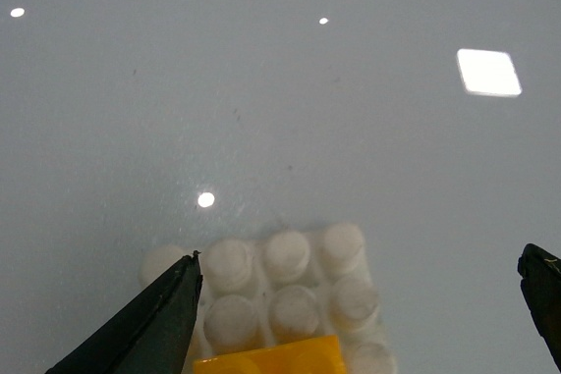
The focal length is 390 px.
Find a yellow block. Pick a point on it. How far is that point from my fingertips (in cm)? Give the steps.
Where the fingertips would meet: pixel (348, 249), depth ≈ 10.2 cm
Yellow block: pixel (307, 367), depth ≈ 15.1 cm
Forward = object depth - fingertip depth = 15.1 - 10.2 = 4.9 cm
Right of the fingertips ≈ -1.2 cm
Down from the fingertips ≈ 5.6 cm
Total distance = sqrt(forward^2 + right^2 + down^2) = sqrt(4.9^2 + (-1.2)^2 + 5.6^2) = 7.5 cm
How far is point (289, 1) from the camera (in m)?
0.380
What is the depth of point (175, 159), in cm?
26.9
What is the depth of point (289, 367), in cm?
15.1
